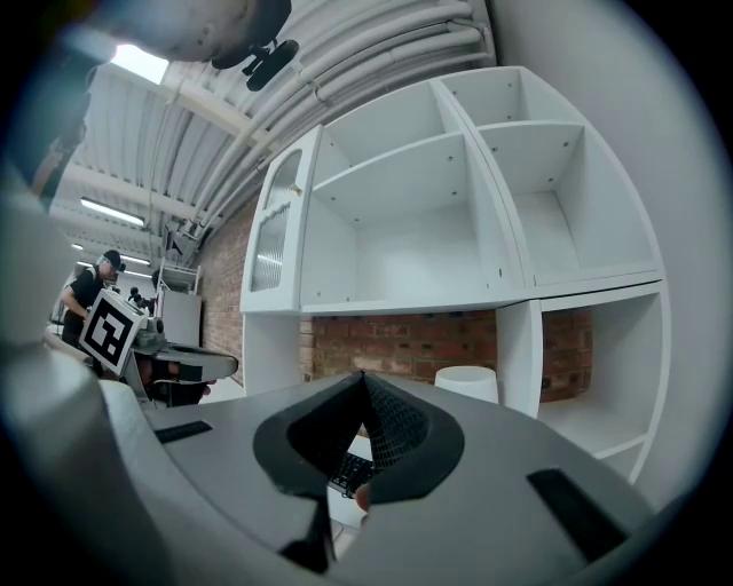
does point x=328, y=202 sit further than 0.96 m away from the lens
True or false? False.
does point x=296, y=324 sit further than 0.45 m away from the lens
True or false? True.
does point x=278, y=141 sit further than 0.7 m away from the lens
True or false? True.
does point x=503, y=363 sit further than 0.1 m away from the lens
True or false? True.
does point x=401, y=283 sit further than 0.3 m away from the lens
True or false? True.
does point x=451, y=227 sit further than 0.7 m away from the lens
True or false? False.
